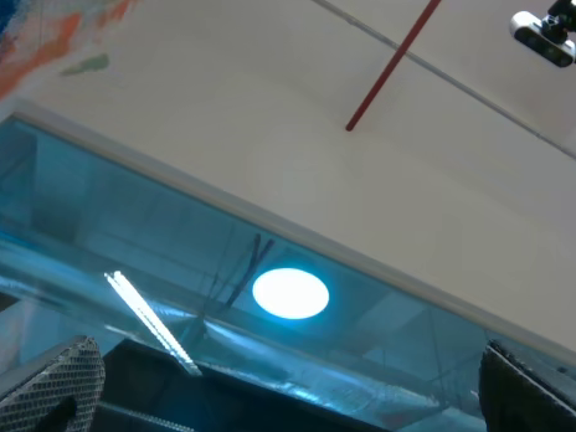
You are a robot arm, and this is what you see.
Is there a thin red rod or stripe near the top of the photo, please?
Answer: Yes, there is.
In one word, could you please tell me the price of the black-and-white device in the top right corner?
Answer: Unknown
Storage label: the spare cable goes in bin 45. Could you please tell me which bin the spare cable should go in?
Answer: Bin 45.
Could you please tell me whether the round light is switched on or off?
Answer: The round light is switched on.
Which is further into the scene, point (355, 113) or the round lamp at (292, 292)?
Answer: round lamp at (292, 292)
